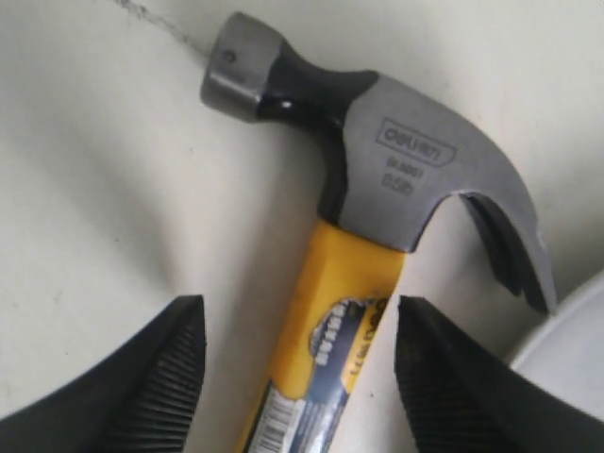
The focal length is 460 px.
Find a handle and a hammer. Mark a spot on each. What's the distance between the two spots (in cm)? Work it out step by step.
Handle: pixel (349, 277), depth ≈ 11.8 cm
Hammer: pixel (401, 153), depth ≈ 11.2 cm
Offset in the image plane ≈ 3.3 cm
Depth offset = 11.8 - 11.2 = 0.6 cm
Distance = sqrt(offset in the image plane^2 + depth offset^2) = sqrt(3.3^2 + 0.6^2) = 3.4 cm
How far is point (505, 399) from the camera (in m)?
0.07
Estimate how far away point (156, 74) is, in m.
0.12
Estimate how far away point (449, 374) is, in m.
0.09
